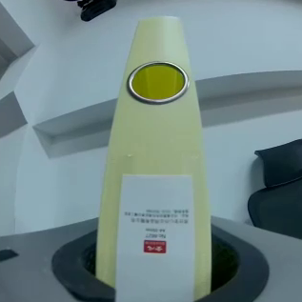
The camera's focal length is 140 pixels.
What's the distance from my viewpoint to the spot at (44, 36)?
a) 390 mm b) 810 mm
b) 810 mm

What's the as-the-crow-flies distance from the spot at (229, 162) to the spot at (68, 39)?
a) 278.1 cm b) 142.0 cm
b) 142.0 cm

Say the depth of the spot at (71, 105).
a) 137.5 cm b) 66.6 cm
b) 66.6 cm

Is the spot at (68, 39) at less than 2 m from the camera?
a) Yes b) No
a) Yes

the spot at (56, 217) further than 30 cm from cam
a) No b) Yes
b) Yes

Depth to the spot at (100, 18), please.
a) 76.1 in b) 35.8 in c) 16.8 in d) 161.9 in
b) 35.8 in

